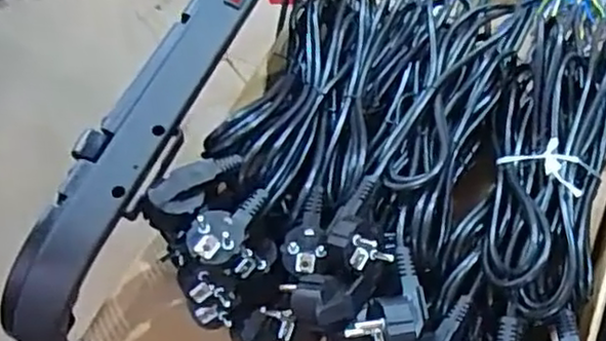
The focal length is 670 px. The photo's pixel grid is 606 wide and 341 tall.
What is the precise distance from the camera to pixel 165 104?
49.1 cm

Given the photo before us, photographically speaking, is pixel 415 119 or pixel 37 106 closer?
pixel 415 119

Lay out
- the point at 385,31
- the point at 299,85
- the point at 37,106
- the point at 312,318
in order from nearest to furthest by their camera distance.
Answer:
1. the point at 312,318
2. the point at 299,85
3. the point at 385,31
4. the point at 37,106

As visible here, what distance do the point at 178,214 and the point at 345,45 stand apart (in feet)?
0.81

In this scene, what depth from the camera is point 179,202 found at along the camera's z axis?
1.523 ft

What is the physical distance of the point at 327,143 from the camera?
0.54 m

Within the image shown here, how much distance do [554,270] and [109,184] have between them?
1.044 feet

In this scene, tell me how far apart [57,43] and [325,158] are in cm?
161.4

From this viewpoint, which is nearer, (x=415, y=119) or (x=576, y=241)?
(x=576, y=241)

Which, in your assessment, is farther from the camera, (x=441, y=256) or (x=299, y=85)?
(x=299, y=85)

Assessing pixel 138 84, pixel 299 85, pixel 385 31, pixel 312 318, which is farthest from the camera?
pixel 385 31

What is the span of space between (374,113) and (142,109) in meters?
0.19

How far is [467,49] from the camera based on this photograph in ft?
1.90

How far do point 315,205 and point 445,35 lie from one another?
0.21 metres

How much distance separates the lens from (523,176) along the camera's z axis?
19.96 inches

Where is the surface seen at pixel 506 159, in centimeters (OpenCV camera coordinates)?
(15.9, -0.9, 50.9)

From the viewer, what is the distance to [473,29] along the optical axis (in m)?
0.59

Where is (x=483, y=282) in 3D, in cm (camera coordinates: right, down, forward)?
(13.2, 8.2, 47.6)

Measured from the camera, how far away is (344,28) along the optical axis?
24.68 inches

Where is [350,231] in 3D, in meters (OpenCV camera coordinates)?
(0.032, 0.040, 0.439)

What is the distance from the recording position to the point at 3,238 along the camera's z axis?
1794 millimetres

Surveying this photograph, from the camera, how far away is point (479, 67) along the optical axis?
0.55m

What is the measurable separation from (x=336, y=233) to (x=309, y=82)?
0.16m
